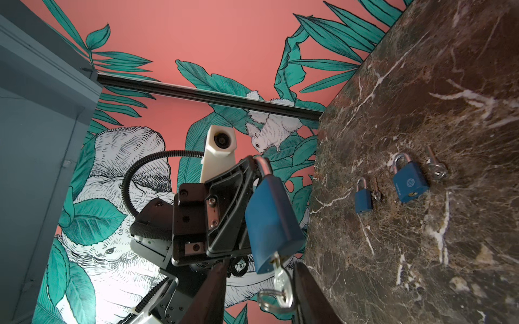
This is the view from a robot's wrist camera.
1. Seen from the wrist camera, if the loose key at 435,166 were carried over to a box held by the gripper, which way would the loose key at 435,166 move, left or right?
left
2. Which direction, left or right, would you tug the loose key at 435,166 to get it nearer the middle of the image?
left
3. When packing items in order from the camera's right side to its left side, would the gripper be packed before the smaller blue padlock at 363,200?
no
